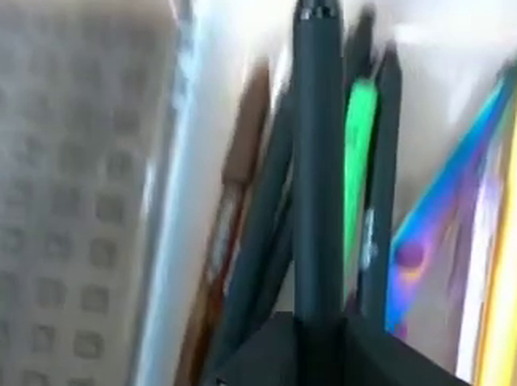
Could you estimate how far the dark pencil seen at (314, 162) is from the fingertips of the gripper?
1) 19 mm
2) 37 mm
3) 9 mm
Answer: 2
